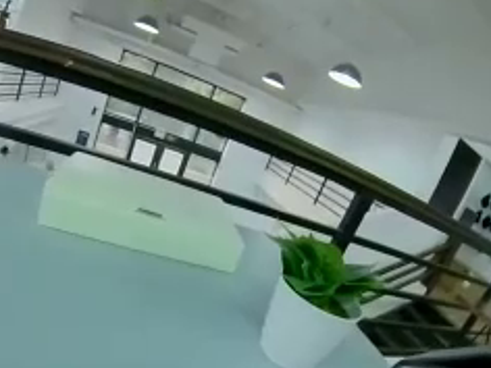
Operator: how long the green plant in real life
A. 10.7cm B. 18.0cm
Robot: A
Operator: What's the minimum gripper opening that fits around the green plant?
A. 23.0cm B. 43.7cm C. 12.1cm D. 6.4cm
Robot: D
Operator: How far away from the viewer does the green plant sit?
A. 21.1cm B. 33.7cm
Robot: B
